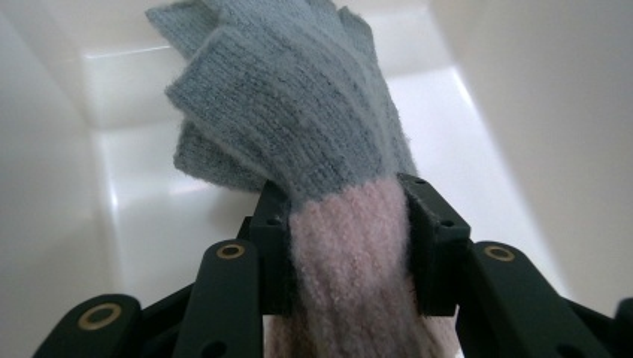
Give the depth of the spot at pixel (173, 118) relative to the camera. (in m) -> about 0.16 m
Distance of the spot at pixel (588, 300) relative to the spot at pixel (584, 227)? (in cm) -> about 4 cm
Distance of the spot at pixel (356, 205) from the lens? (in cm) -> about 8 cm
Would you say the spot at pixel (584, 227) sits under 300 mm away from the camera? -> yep
